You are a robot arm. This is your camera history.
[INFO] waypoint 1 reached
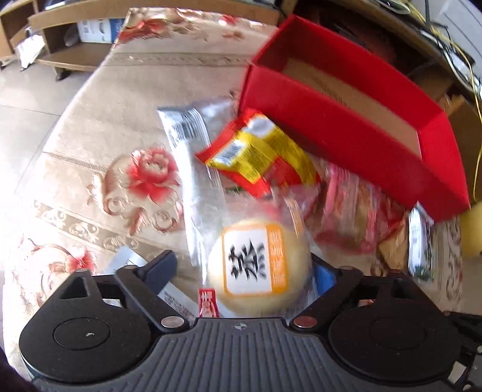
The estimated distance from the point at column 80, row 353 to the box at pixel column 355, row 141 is 21.7 cm.
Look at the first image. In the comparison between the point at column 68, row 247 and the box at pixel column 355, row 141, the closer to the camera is the point at column 68, row 247.
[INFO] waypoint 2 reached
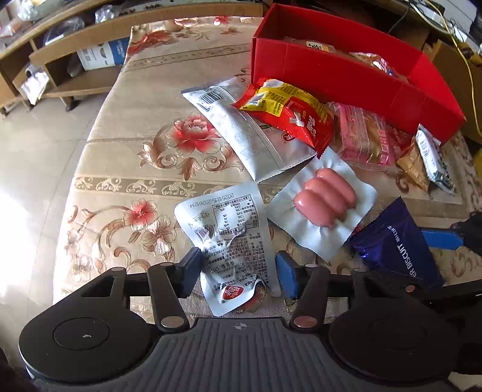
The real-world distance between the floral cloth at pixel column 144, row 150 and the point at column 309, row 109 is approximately 16.0 cm.
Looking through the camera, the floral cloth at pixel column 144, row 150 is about 20.0 cm away.
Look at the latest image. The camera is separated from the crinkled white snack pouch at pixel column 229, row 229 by 14.8 cm.
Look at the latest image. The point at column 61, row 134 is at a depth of 57.2 cm.
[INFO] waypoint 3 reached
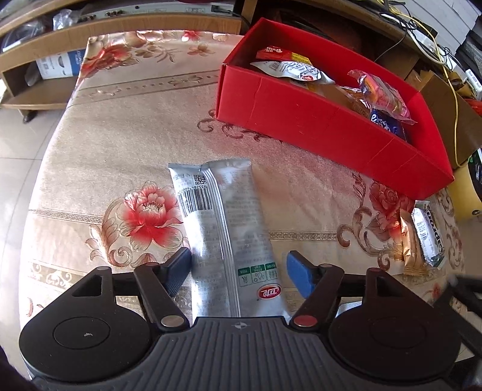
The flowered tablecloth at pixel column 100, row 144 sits 18.4 cm from the camera.
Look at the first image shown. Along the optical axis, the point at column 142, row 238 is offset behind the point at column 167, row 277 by 3.0 cm.
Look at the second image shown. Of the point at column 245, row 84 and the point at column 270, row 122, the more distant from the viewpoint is the point at column 245, row 84.
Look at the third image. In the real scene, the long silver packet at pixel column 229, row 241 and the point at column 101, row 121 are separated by 18.5 cm, point to point.
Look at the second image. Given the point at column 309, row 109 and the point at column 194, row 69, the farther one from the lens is the point at column 194, row 69.
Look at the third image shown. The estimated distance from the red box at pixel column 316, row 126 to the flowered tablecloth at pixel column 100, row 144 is 20.9 cm.
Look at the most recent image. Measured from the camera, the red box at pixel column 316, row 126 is 19.3 cm away.
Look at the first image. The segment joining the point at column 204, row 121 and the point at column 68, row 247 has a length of 15.3 cm.
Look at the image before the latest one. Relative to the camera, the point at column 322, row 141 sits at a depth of 19.1 cm.
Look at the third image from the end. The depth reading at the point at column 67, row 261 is 13.3 cm.
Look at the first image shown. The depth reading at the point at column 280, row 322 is 6.1 cm.
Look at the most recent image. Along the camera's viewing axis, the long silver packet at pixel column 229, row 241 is 15.1 cm out.
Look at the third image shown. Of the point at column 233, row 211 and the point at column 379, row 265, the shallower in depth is the point at column 233, row 211.
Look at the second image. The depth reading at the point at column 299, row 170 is 19.5 cm.
